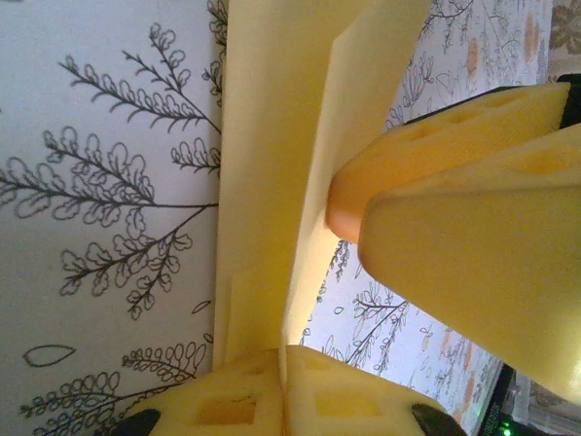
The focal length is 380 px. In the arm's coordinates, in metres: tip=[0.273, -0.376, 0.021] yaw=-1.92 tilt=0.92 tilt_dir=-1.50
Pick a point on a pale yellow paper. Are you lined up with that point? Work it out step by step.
Pale yellow paper: at (272, 138)
Going straight down, the gripper lands at: (264, 357)
Gap right in the picture ≈ -0.002 m
Gap up in the picture ≈ 0.055 m
Picture right, in the arm's axes = (cos(yaw), sin(yaw)) = (cos(-1.92), sin(-1.92)) = (-0.342, -0.940)
Picture up, in the arm's axes = (-sin(yaw), cos(yaw)) = (0.940, -0.342)
Move = gap right × picture right + gap up × picture up = -0.002 × (-0.342, -0.940) + 0.055 × (0.940, -0.342) = (0.052, -0.017) m
Goal = tip + move = (0.273, -0.376) + (0.052, -0.017) = (0.325, -0.393) m
Distance to move = √(0.052² + (-0.017)²) = 0.055 m
Lined up (within 0.02 m)? 0.055 ≥ 0.02, so no
